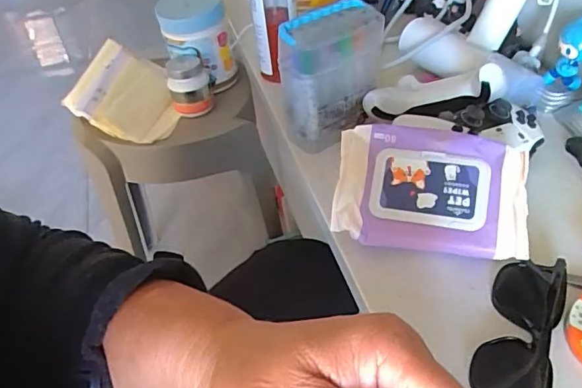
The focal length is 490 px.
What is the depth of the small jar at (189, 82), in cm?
71.9
